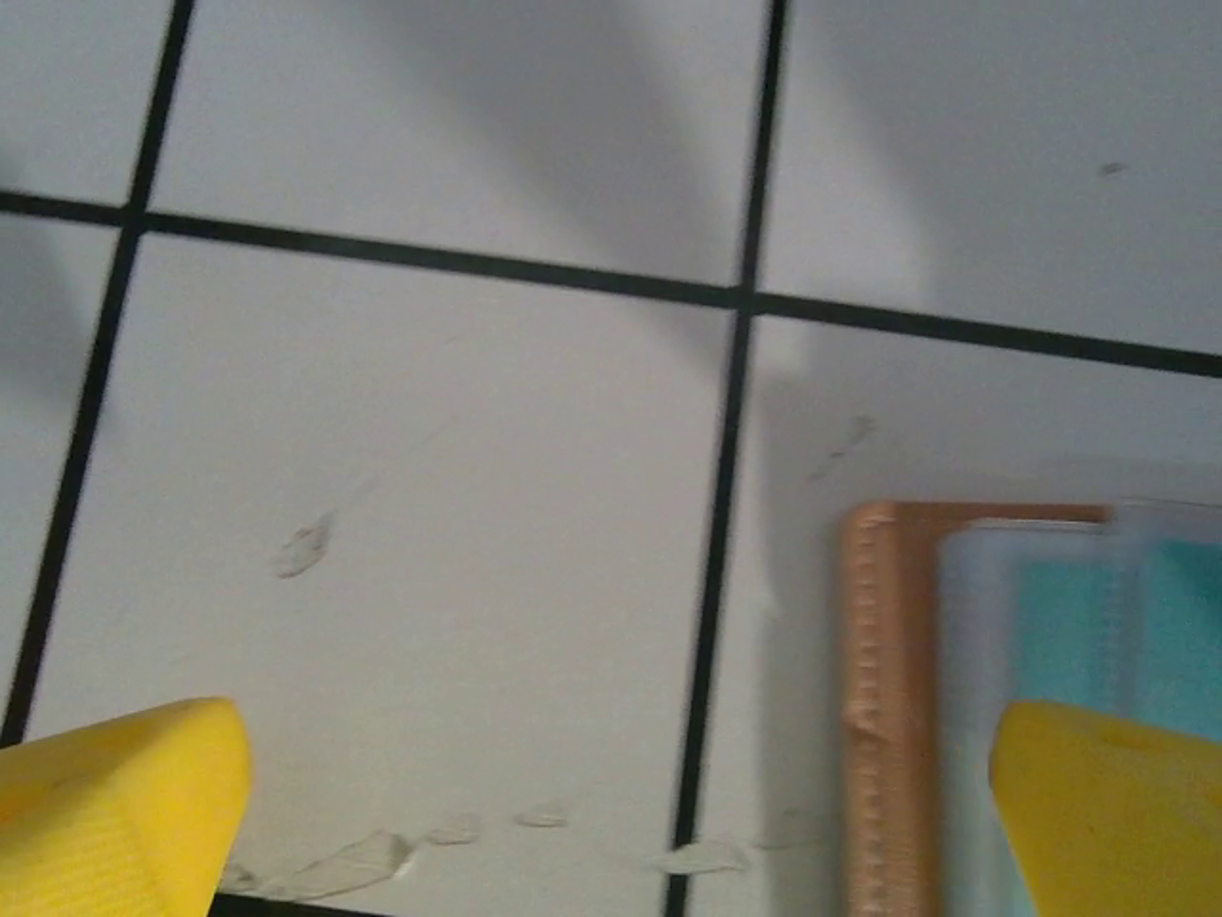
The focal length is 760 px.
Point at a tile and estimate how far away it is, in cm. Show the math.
Location: (392, 507)
Edge pixels: (73, 548), (692, 631)
Size in pixels = √((692 − 73)² + (631 − 548)²) = 625 px
Actual size ≈ 9.5 cm
Depth = focal length × actual size ÷ size in pixels = 760 × 9.5 ÷ 625 = 11.6 cm
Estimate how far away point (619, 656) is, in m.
0.113
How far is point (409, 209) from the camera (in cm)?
12.2
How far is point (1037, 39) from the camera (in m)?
0.128
